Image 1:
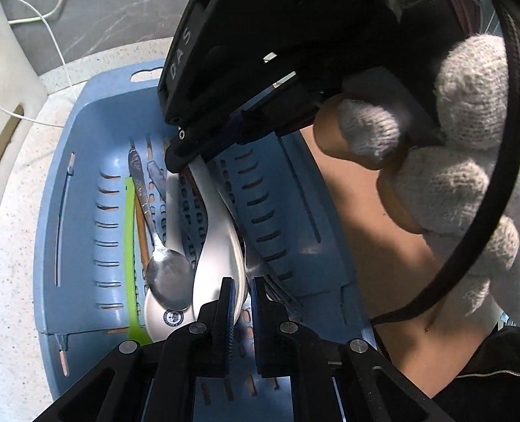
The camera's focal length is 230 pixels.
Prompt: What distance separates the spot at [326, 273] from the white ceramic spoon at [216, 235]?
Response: About 7.0 cm

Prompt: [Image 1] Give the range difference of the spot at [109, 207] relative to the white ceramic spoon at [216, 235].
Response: About 3.7 cm

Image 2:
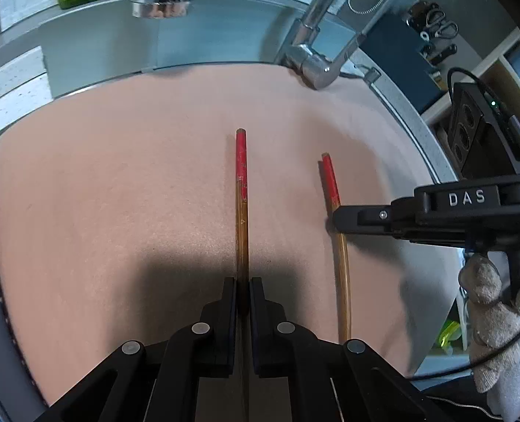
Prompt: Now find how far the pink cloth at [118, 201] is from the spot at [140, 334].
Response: About 8.5 cm

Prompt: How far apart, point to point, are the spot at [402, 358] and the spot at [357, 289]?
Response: About 10.8 cm

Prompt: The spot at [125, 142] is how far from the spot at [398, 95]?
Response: About 57.8 cm

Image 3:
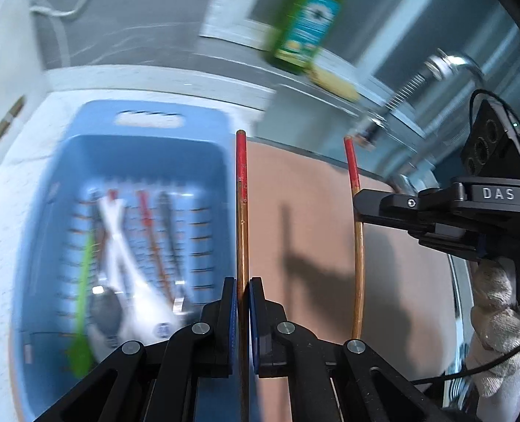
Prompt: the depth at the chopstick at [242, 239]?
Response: About 12.7 cm

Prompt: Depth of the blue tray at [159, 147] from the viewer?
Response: About 20.2 cm

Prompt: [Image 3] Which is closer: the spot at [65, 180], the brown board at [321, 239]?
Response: The spot at [65, 180]

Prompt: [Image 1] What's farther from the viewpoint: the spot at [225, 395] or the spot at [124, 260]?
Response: The spot at [124, 260]

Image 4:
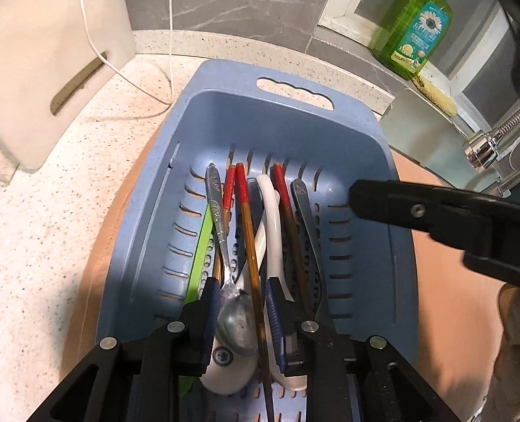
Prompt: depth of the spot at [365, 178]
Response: About 19.6 cm

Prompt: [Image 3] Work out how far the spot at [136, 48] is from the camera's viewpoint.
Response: About 26.5 cm

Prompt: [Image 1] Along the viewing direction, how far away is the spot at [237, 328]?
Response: About 15.4 cm

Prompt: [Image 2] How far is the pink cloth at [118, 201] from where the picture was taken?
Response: About 12.6 cm

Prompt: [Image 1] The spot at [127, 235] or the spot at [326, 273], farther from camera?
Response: The spot at [127, 235]

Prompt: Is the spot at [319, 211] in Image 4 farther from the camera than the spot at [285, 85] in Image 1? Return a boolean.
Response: True

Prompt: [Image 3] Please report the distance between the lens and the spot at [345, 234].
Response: About 29.3 cm

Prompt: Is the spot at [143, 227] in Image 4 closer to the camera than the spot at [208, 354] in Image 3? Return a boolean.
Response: False

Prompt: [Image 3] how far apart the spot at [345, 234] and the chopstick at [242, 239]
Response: About 21.0 cm

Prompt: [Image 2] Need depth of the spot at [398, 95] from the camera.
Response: About 43.0 cm

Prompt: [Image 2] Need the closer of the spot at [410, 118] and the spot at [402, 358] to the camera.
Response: The spot at [402, 358]

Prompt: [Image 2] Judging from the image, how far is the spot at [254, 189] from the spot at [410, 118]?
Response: About 50.0 cm

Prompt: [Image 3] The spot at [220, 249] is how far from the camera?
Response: About 19.5 cm

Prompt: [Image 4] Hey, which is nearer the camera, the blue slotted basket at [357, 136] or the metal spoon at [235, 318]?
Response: The metal spoon

